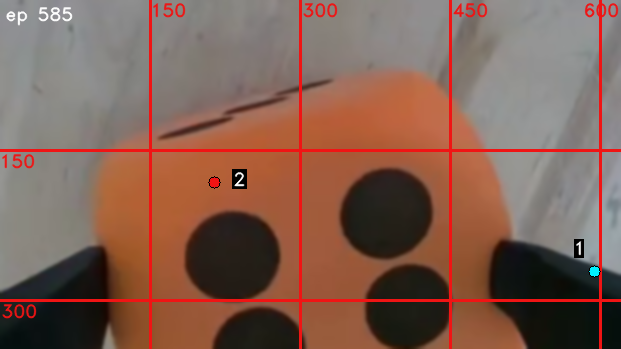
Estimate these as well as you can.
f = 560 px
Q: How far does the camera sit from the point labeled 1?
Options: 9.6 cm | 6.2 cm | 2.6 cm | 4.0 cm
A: 9.6 cm
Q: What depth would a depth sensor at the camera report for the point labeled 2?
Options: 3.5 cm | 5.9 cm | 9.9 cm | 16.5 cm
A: 9.9 cm
